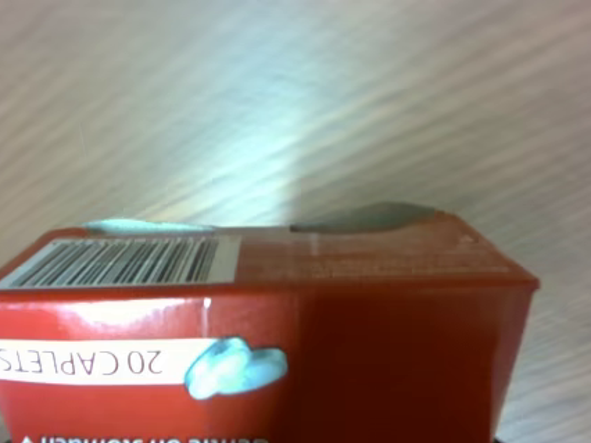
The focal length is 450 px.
Query: Quick one: gripper-relative move to the red box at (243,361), all three components?
Result: Head 0.1 cm left, 3.8 cm up and 3.1 cm back.
